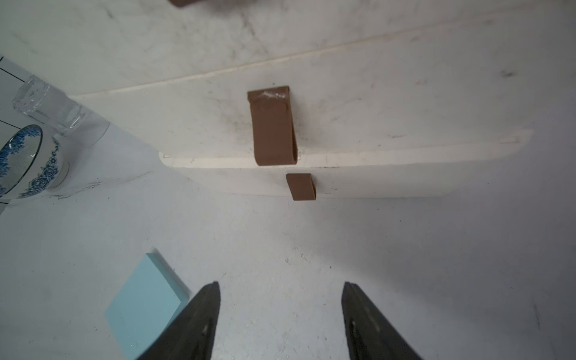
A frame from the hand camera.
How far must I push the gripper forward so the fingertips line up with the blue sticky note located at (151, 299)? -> Approx. 8.2 cm
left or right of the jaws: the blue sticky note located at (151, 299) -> Left
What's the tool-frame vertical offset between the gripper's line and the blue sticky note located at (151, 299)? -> Down: 12.4 cm
